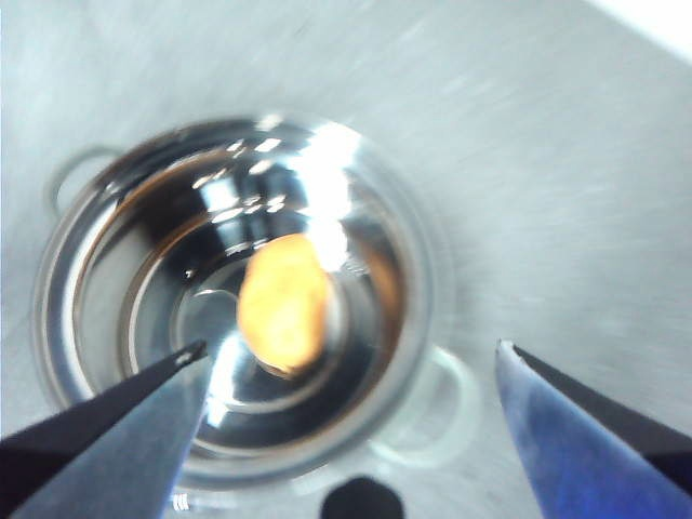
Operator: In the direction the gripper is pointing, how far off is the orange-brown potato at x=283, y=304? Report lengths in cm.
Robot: around 16.6cm
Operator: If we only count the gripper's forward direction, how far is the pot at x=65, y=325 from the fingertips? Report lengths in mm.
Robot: around 134mm
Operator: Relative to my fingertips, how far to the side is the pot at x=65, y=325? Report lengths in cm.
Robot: left by 16.6cm
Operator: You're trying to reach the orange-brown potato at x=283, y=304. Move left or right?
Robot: left
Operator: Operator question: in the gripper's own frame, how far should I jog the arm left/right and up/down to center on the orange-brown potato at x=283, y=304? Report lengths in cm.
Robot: left by 4.5cm / down by 6.9cm
